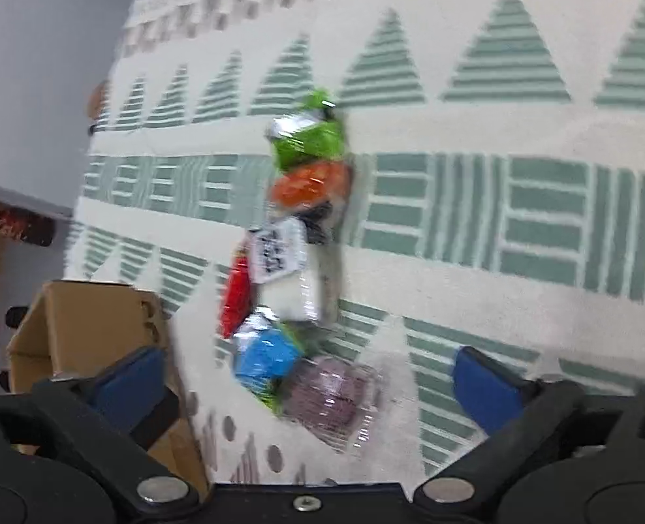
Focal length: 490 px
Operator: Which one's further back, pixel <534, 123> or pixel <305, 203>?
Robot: pixel <305, 203>
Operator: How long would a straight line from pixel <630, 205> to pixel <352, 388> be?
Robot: 14.9 cm
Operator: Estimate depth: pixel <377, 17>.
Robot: 27.7 cm
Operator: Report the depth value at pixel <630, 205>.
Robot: 17.0 cm
